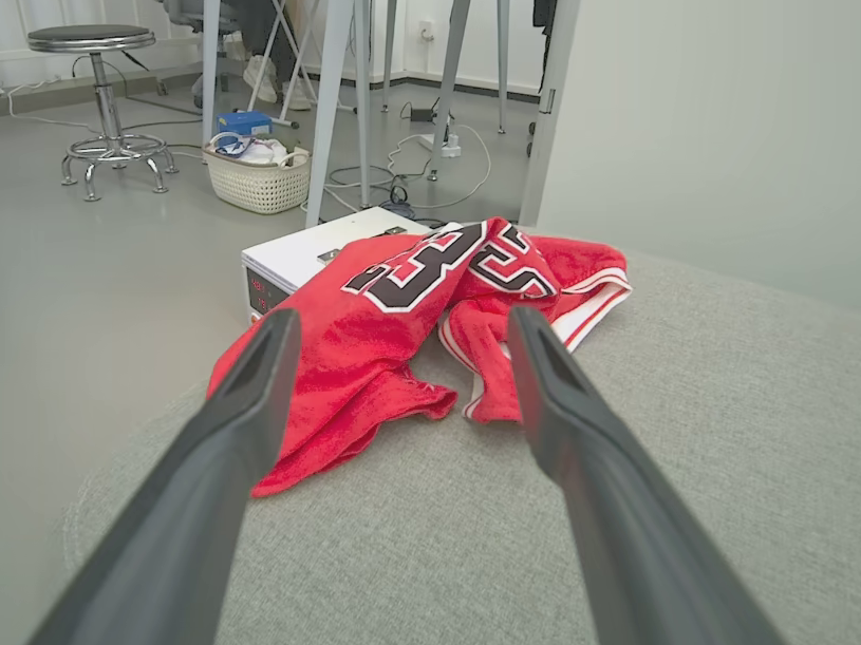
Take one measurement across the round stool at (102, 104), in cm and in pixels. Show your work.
Real size ≈ 41.2 cm
Edge pixels: (89, 25), (113, 167)
Size in pixels = √((113 - 89)² + (167 - 25)²) = 144 px
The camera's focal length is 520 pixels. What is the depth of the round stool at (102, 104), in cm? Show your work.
Depth = focal length × real size / size in pixels = 520 × 41.2 / 144 = 148.8 cm
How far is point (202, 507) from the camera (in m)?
0.066
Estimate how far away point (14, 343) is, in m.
0.973
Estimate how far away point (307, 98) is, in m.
2.680
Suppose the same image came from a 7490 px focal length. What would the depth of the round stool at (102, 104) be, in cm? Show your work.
Depth = focal length × real size / size in pixels = 7490 × 41.2 / 144 = 2143.0 cm
